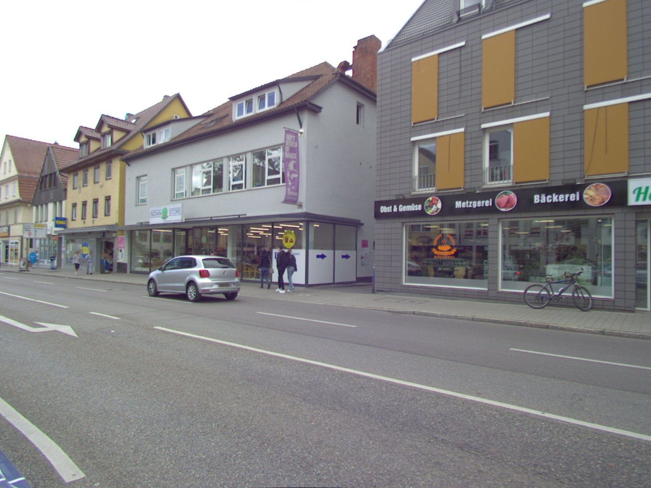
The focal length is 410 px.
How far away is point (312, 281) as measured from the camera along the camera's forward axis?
18.3 m

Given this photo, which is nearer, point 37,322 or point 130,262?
point 37,322

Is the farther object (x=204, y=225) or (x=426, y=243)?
(x=204, y=225)

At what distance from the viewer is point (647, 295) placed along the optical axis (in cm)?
1108

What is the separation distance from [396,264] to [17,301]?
1216 cm

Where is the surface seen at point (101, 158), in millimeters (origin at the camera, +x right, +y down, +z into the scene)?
(-17570, -6523, 30933)

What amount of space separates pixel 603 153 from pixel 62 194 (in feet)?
132

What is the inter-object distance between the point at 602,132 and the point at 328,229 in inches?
533

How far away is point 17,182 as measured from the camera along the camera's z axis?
44659mm

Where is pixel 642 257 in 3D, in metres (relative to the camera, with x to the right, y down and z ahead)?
(8.37, 0.35, 11.18)

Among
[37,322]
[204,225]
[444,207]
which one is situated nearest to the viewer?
[37,322]

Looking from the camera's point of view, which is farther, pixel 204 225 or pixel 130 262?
pixel 130 262

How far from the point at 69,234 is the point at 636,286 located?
38806 mm

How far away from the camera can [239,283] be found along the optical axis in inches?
463

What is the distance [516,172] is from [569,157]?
1.39 meters

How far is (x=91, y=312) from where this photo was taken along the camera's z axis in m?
9.17

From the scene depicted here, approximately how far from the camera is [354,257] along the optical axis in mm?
21006

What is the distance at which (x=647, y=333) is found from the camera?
798cm

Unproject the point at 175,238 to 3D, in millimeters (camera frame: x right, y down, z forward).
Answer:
(-9435, -346, 25027)

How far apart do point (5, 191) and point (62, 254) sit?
828 inches

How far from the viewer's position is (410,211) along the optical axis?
14.7 metres

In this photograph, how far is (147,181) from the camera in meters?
26.4

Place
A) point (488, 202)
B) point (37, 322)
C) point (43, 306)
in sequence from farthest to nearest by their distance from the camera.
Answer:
point (488, 202), point (43, 306), point (37, 322)
